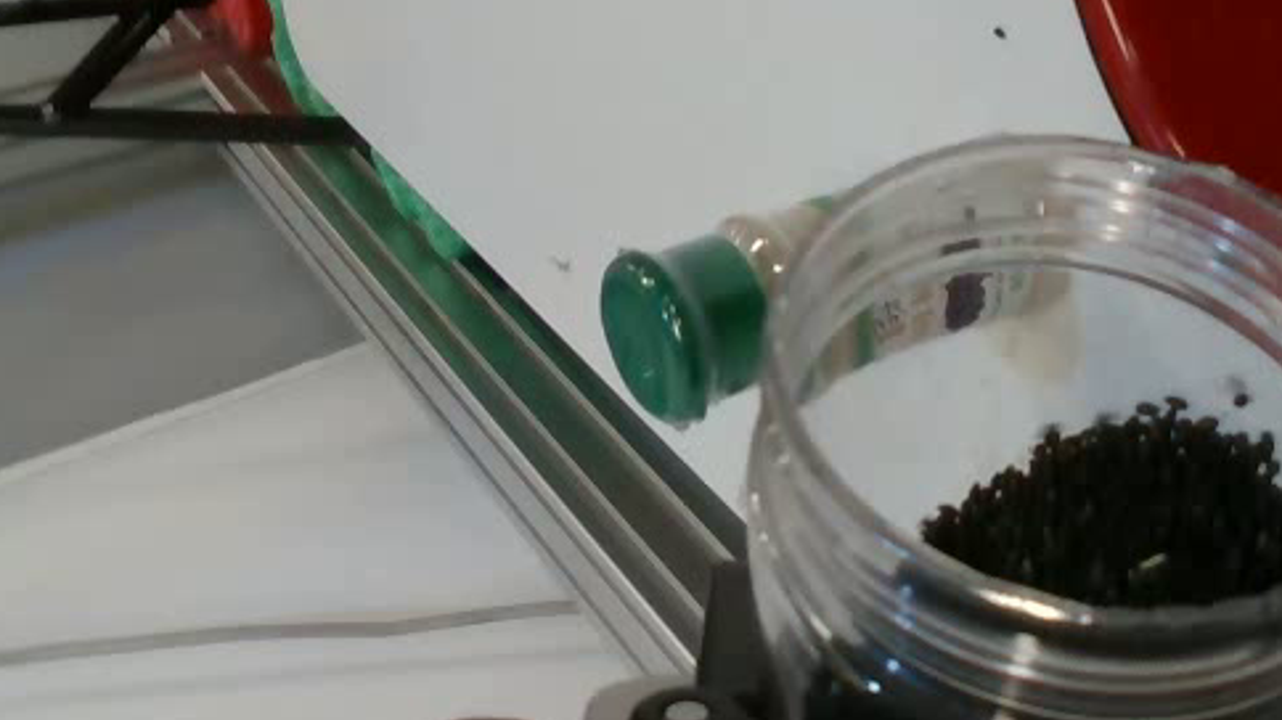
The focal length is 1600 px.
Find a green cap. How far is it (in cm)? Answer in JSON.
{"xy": [684, 305], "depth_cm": 31.7}
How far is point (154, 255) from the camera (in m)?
1.095
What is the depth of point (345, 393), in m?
0.973
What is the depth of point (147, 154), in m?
1.166
